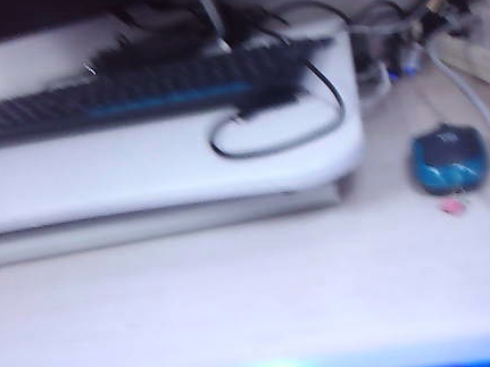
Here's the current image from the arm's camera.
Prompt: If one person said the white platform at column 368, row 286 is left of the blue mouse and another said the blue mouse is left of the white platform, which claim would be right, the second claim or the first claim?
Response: the first claim

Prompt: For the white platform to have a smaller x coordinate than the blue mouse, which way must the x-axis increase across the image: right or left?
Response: right

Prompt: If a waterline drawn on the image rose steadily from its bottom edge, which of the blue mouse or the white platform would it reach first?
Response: the white platform

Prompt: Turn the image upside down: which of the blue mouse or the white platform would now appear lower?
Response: the blue mouse

